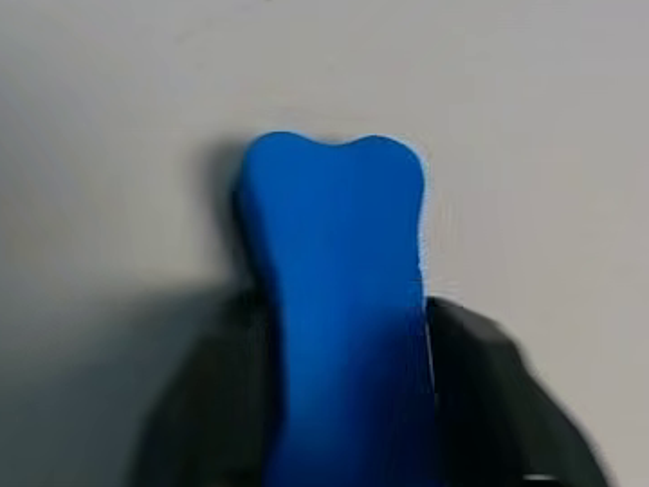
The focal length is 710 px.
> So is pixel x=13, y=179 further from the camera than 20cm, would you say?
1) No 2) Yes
1
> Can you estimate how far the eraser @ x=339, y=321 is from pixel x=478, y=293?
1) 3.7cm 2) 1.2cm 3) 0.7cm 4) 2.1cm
1
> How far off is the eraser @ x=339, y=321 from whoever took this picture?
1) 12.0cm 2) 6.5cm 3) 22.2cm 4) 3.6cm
1
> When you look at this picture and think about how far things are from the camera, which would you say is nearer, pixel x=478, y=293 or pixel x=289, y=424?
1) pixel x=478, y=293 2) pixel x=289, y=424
2
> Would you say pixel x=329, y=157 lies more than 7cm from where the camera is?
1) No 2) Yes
2
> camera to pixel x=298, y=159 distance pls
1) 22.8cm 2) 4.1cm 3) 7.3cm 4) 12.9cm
4
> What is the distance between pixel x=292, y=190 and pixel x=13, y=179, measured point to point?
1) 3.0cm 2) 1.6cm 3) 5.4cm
3
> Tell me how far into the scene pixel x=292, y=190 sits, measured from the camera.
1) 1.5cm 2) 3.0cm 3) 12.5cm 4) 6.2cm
3
